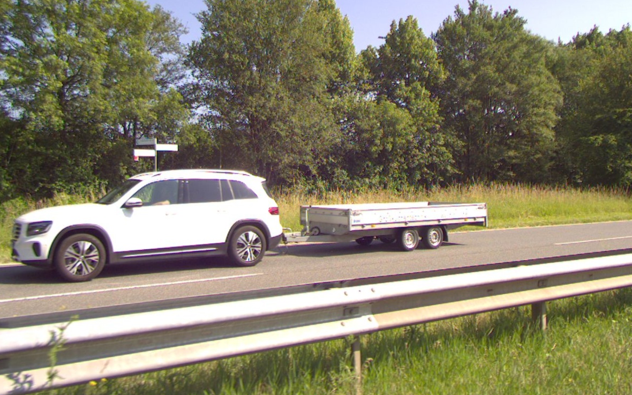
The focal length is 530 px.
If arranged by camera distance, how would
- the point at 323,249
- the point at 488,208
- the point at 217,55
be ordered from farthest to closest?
the point at 217,55
the point at 488,208
the point at 323,249

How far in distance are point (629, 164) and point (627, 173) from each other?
0.96 meters

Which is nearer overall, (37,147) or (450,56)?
(37,147)

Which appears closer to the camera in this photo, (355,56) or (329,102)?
(329,102)

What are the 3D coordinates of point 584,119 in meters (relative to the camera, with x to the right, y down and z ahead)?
(15.93, -4.48, 32.40)

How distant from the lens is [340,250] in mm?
11429

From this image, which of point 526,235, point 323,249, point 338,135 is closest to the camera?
point 323,249

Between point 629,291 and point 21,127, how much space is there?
24447 mm

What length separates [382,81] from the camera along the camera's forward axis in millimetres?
34836

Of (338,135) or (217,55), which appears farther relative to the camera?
(338,135)

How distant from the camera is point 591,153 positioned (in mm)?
28846

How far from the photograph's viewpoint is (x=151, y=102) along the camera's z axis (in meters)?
23.3

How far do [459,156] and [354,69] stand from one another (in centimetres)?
1065

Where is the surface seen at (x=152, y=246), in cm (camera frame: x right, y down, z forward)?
(-263, 76, 838)

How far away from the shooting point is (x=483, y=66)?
1334 inches

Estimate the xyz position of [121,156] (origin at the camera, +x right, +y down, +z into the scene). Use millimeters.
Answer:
(-8701, -1730, 22989)

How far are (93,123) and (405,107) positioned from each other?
64.3ft

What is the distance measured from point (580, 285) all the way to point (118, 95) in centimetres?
2024

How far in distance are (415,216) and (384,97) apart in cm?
2356

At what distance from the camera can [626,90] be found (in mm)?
29424

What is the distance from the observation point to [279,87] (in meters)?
26.0

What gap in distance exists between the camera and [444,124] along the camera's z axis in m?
34.4

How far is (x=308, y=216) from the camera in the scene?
10111 millimetres
